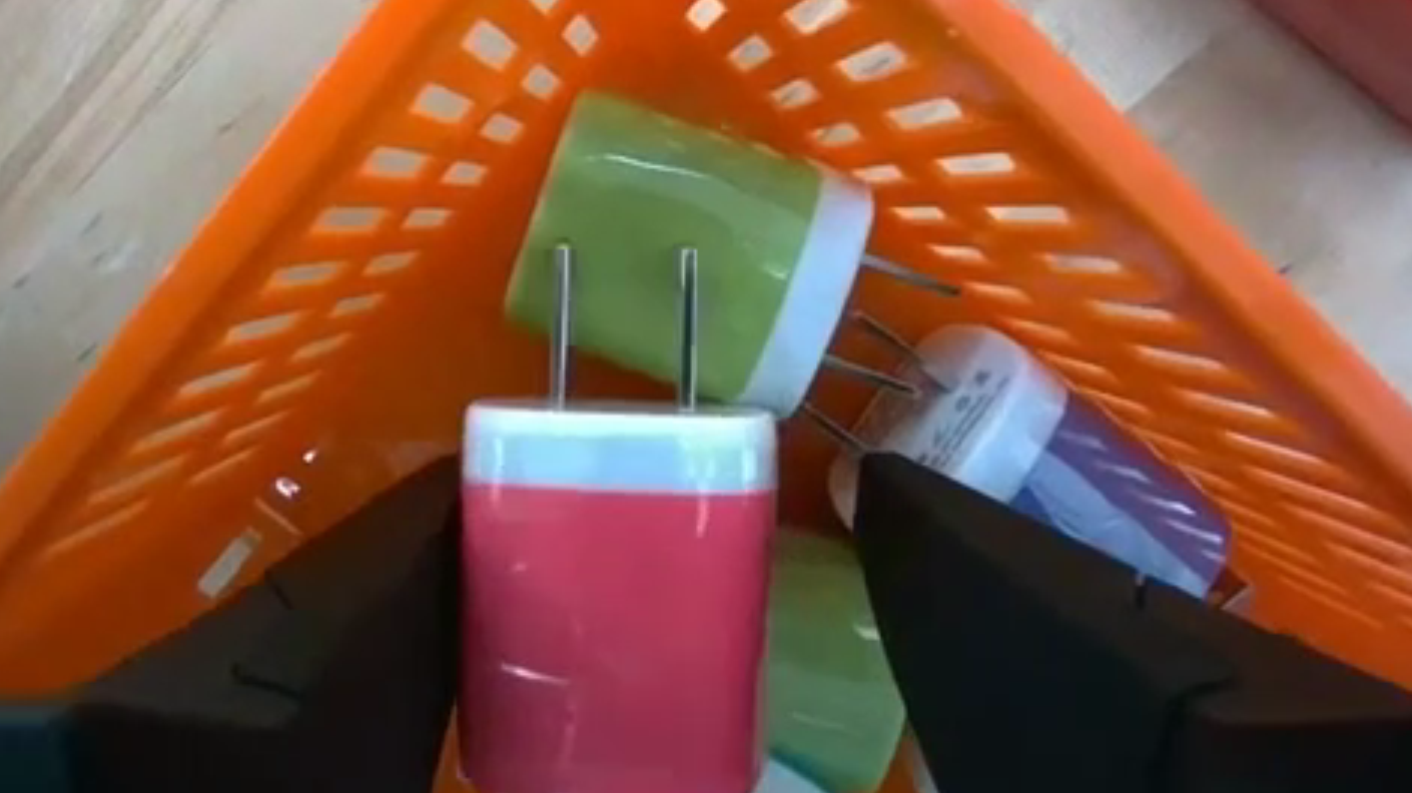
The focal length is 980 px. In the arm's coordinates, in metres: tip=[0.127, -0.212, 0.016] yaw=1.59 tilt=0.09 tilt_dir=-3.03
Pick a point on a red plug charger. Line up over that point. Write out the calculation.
Red plug charger: pixel (614, 611)
Going straight down, the gripper lands at: (675, 488)
Gap right in the picture ≈ -0.008 m
Gap up in the picture ≈ 0.000 m
Picture right, in the arm's axes = (cos(yaw), sin(yaw)) = (cos(1.59), sin(1.59)) = (-0.019, 1.000)
Picture up, in the arm's axes = (-sin(yaw), cos(yaw)) = (-1.000, -0.019)
Move = gap right × picture right + gap up × picture up = -0.008 × (-0.019, 1.000) + 0.000 × (-1.000, -0.019) = (0.000, -0.008) m
New position = tip + move = (0.127, -0.212) + (0.000, -0.008) = (0.127, -0.220) m
Distance to move = √(0.000² + (-0.008)²) = 0.008 m
Lined up before moving (within 0.02 m)? 0.008 < 0.02, so yes
